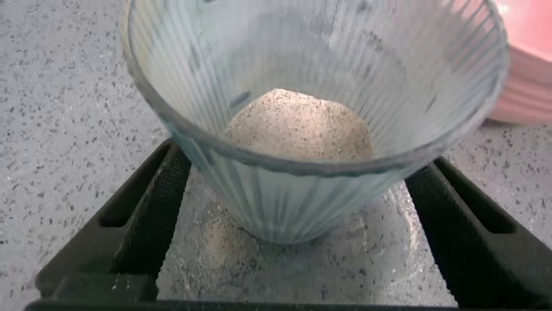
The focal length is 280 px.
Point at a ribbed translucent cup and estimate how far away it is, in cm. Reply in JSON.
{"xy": [442, 64], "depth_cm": 8.4}
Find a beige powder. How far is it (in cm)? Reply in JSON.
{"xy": [290, 125], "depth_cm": 16.1}
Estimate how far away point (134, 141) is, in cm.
16.9
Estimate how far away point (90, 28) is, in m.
0.21
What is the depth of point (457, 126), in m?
0.05
